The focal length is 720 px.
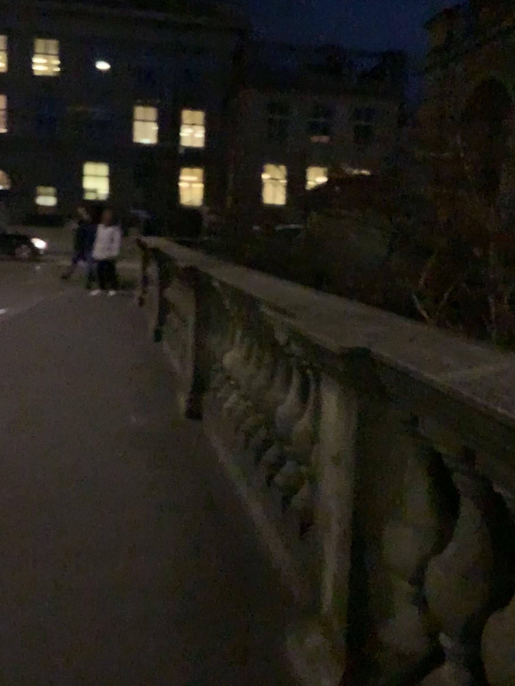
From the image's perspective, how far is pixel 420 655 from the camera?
5.84 feet

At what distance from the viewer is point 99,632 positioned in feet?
7.54

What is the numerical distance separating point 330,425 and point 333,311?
0.37 m

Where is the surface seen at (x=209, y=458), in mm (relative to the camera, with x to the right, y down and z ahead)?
(-268, 650, 4040)

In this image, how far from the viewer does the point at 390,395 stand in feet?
5.59

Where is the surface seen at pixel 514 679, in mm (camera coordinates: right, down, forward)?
(464, 609, 1322)

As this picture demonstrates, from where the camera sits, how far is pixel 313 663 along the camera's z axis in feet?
6.76

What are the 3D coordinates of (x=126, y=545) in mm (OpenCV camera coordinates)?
(-533, 822, 2916)

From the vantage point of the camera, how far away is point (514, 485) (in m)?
1.29

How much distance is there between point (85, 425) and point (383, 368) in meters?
3.26

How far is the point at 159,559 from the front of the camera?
9.22ft

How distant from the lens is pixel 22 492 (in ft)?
11.3

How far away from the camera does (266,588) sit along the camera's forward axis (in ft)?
8.53

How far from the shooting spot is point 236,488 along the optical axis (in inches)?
136

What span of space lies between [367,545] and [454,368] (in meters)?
0.68

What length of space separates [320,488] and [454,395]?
75 cm
